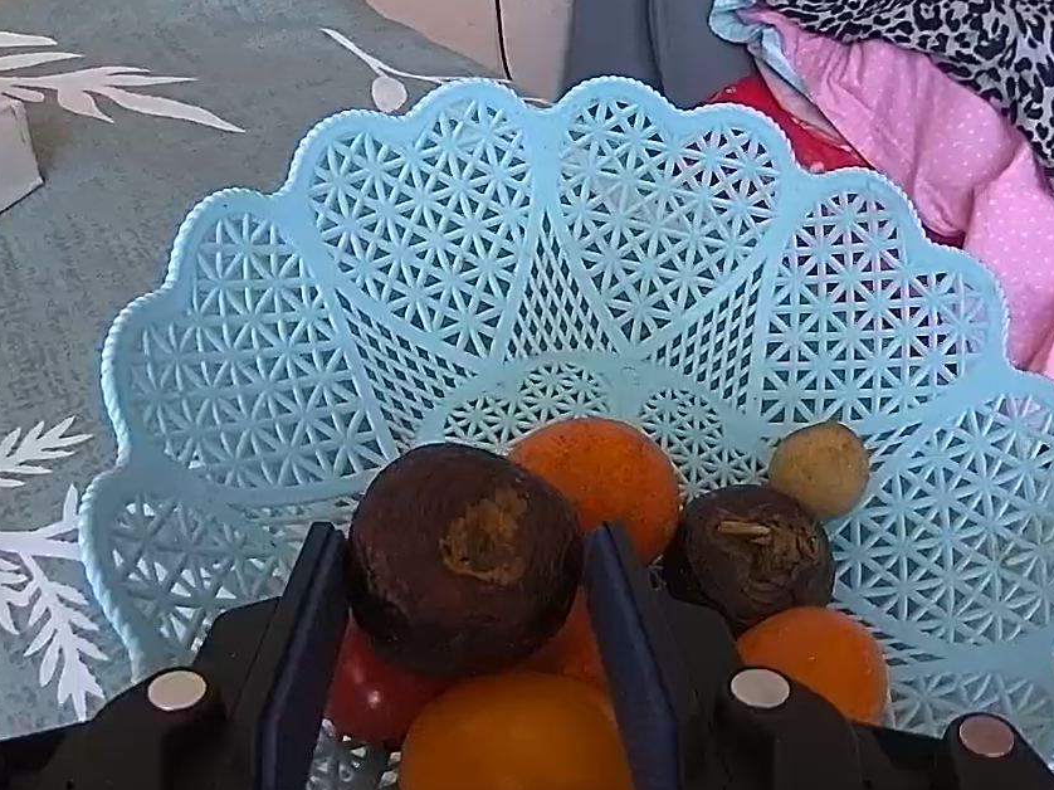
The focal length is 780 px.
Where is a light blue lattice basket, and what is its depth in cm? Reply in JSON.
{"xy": [601, 268], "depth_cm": 22.3}
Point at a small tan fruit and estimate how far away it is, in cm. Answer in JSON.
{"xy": [819, 469], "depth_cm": 16.8}
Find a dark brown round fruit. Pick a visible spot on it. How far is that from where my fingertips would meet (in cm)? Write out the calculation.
Where the fingertips would meet: pixel (466, 547), depth: about 13.1 cm
Dark brown round fruit: pixel (462, 579), depth: about 11.2 cm
Ahead = object depth - fingertip depth = 11.2 - 13.1 = -1.9 cm
Right of the fingertips: about -0.1 cm
Down from the fingertips: about 0.0 cm
Straight-line distance = sqrt(ahead^2 + right^2 + down^2) = sqrt((-1.9)^2 + (-0.1)^2 + 0.0^2) = 1.9 cm
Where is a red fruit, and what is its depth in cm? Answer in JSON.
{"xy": [376, 691], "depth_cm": 12.1}
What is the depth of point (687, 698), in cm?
7.7
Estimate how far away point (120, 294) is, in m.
0.234
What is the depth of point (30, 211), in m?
0.259
